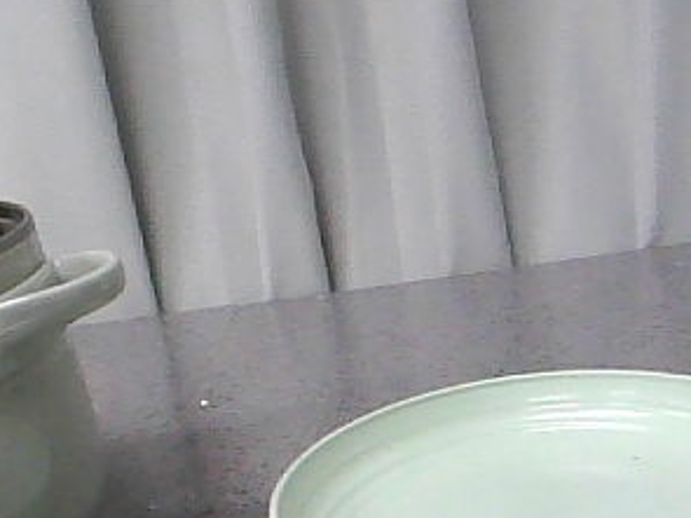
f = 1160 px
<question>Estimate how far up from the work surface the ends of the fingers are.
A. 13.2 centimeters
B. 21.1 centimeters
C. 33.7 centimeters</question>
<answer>A.</answer>
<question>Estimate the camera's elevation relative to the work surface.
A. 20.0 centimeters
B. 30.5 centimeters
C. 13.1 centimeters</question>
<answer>A.</answer>
